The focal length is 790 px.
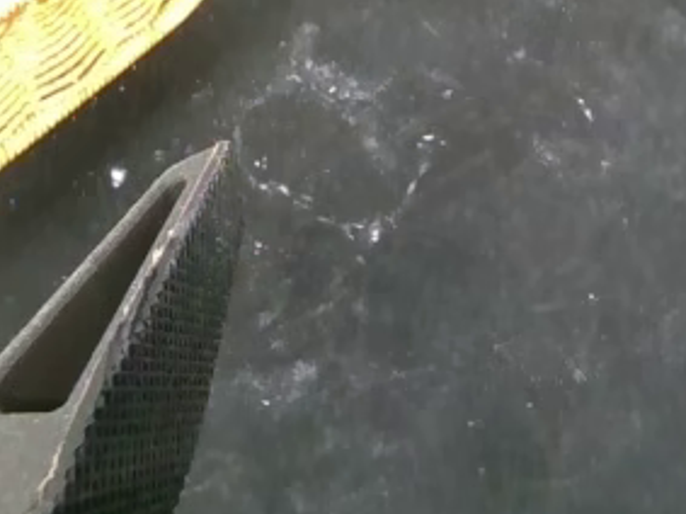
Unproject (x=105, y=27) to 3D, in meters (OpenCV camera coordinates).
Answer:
(-0.081, -0.080, 0.280)

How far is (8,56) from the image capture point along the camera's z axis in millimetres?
254

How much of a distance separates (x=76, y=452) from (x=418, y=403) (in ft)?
0.657

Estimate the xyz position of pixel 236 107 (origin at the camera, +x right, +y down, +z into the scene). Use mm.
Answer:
(-39, -56, 299)

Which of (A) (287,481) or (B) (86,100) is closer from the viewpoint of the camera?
(A) (287,481)

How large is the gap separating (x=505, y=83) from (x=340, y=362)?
0.130m

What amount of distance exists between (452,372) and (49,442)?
20.6cm

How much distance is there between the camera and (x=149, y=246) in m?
0.094

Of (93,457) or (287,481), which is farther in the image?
(287,481)

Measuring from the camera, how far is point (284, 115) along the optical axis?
299 mm

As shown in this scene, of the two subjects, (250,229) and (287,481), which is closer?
(287,481)

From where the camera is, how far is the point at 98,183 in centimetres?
28.7

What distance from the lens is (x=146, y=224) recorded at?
0.097m

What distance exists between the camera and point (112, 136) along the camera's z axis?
0.962 ft

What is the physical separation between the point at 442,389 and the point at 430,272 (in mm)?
41

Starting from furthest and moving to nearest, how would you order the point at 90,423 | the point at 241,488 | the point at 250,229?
the point at 250,229 > the point at 241,488 > the point at 90,423

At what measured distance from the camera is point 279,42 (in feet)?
1.017

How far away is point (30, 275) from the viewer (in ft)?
0.901

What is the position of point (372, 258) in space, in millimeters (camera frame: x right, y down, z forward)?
(11, 0, 281)

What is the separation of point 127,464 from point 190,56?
247 millimetres

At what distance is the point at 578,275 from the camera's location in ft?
0.922

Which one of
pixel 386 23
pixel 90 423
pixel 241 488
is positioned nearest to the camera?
pixel 90 423

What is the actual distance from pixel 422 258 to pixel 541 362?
56 millimetres
